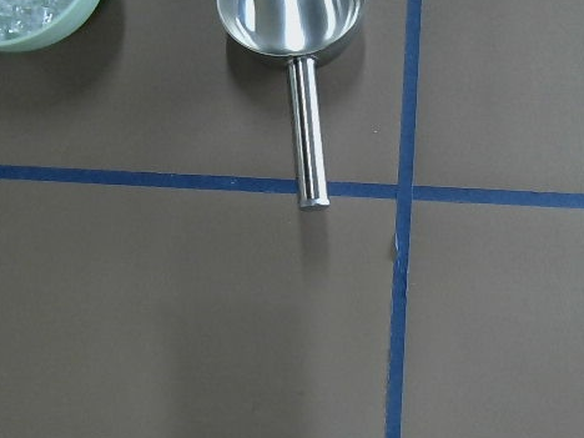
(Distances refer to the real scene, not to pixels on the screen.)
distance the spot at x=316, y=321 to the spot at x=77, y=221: 179 mm
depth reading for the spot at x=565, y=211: 377 mm
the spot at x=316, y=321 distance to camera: 390 mm
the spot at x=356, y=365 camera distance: 386 mm
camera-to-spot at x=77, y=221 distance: 412 mm
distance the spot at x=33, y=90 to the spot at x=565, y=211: 380 mm
